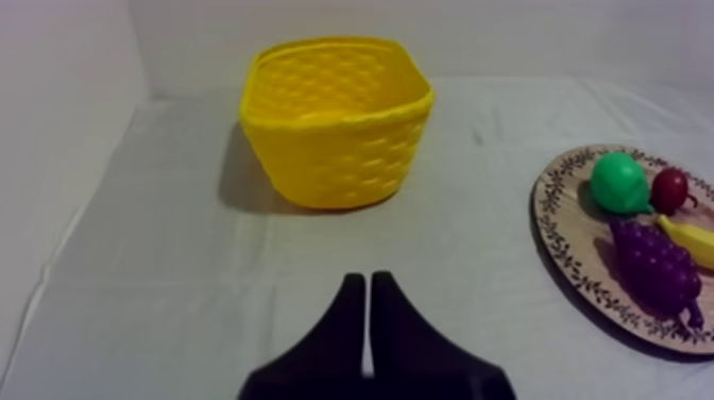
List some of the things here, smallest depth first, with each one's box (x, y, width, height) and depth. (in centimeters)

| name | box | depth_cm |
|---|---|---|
| purple toy grapes | [610, 219, 93, 109] | 28.3 |
| yellow toy banana | [657, 215, 57, 54] | 32.0 |
| yellow plastic basket | [240, 37, 195, 172] | 34.4 |
| green toy fruit | [591, 152, 62, 62] | 37.2 |
| red toy fruit | [650, 168, 48, 47] | 37.9 |
| round patterned plate | [532, 145, 182, 210] | 38.3 |

